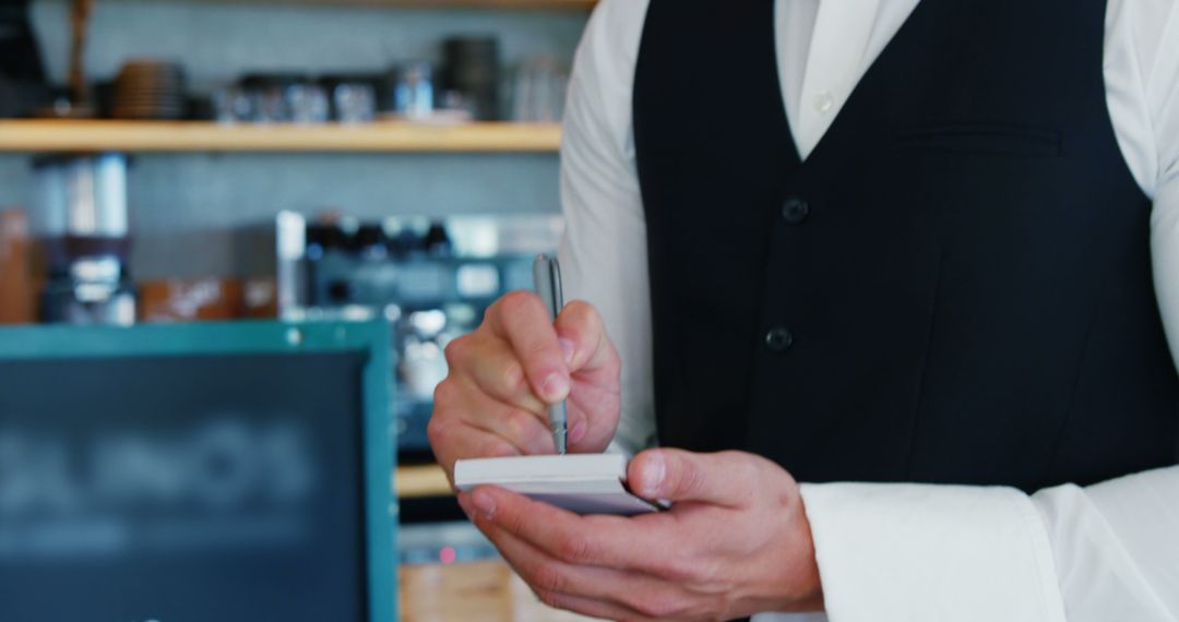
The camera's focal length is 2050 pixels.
The depth of the vest pocket at (983,139) is 1.37 m.
Measured end to end, the vest pocket at (983,139) is approximately 0.11 m.
